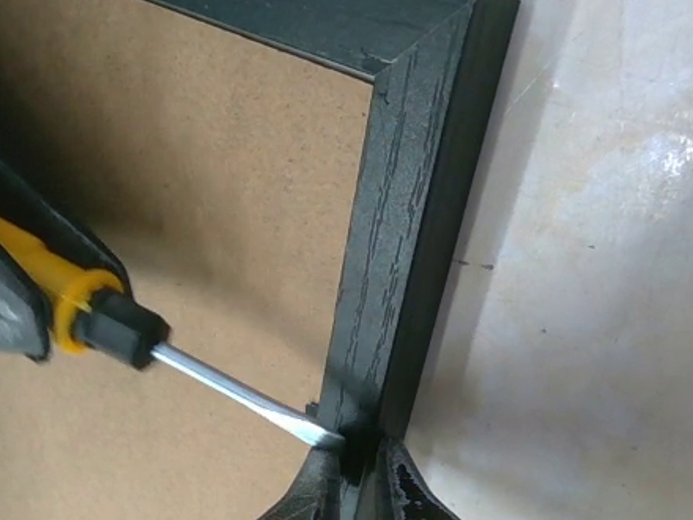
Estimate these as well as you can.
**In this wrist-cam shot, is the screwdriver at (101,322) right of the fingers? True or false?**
False

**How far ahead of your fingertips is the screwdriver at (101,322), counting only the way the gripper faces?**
Around 1.6 centimeters

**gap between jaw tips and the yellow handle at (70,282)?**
Around 7.1 centimeters

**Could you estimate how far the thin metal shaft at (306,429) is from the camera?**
Around 14.4 centimeters

